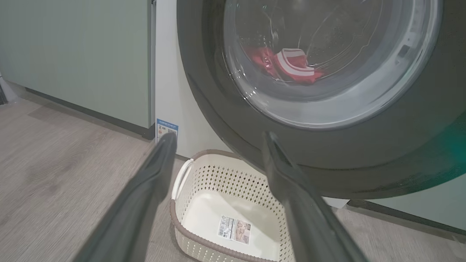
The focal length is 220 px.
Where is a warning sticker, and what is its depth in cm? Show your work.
Position in the image: (234, 230)
Edges: (219, 225), (249, 233)
Size in pixels = √((249 − 219)² + (233 − 225)²) = 31 px
Actual size ≈ 8.5 cm
Depth = focal length × actual size ÷ size in pixels = 220 × 8.5 ÷ 31 = 60.3 cm
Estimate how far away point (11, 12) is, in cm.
57.1
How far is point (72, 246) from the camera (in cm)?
47.8
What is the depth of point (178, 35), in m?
0.447
